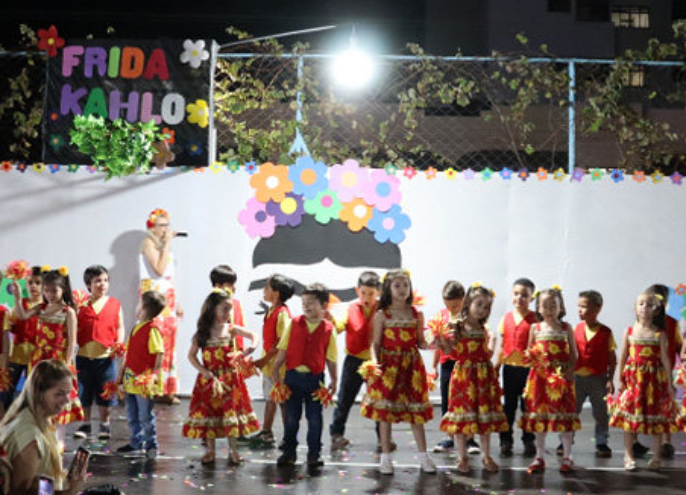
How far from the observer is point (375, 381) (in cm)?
781

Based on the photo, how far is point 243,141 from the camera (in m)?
11.4

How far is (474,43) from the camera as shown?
34.2m

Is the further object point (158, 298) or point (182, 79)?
point (182, 79)

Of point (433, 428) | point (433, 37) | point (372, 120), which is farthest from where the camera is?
point (433, 37)

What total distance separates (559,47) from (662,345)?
27.7 metres

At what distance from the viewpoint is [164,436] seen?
8881 millimetres

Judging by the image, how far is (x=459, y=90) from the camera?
36.1 feet

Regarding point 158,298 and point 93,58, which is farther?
point 93,58

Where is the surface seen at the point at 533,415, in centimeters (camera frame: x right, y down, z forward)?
(135, 120, 797)

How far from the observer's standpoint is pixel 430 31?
35.3 metres

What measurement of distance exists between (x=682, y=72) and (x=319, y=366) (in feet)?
18.0

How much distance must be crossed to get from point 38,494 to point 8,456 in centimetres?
43

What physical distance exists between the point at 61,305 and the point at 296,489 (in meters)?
2.64

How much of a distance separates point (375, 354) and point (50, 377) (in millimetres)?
3469

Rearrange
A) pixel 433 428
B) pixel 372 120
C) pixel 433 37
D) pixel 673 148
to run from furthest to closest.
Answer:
pixel 433 37 > pixel 673 148 > pixel 372 120 > pixel 433 428

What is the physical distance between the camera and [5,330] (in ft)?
27.9

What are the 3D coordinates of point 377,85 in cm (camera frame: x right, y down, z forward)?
(34, -162, 1110)

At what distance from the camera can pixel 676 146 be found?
899 inches

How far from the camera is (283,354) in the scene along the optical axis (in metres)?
8.16

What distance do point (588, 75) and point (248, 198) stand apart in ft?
12.5

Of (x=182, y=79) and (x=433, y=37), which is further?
(x=433, y=37)

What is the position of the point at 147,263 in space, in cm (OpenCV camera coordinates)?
(-187, 15, 1046)
